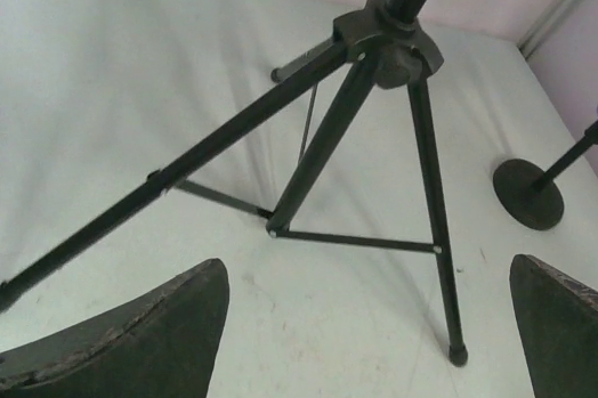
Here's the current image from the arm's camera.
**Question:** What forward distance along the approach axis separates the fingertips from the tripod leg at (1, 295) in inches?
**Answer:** 3.3 inches

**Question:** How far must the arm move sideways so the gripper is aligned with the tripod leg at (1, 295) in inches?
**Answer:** Left by 9.9 inches

